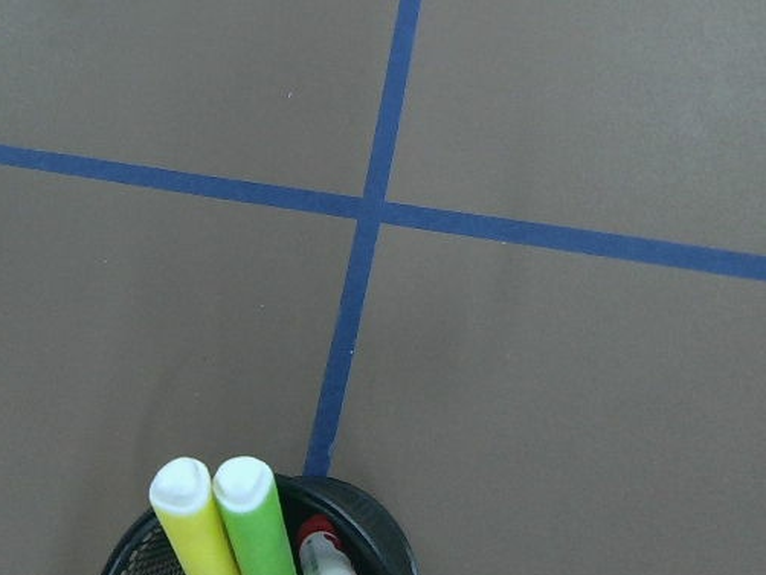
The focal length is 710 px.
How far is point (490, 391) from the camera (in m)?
0.28
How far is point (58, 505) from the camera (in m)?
0.30
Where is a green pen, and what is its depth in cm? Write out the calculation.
Location: (246, 491)
Edge pixels: (230, 539), (284, 526)
Size in the image = sqrt((284 - 230)^2 + (539 - 526)^2) = 56 px
Actual size: about 1.4 cm
Depth = focal length * actual size / size in the image = 710 * 1.4 / 56 = 17.7 cm
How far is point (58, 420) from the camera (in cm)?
31.5
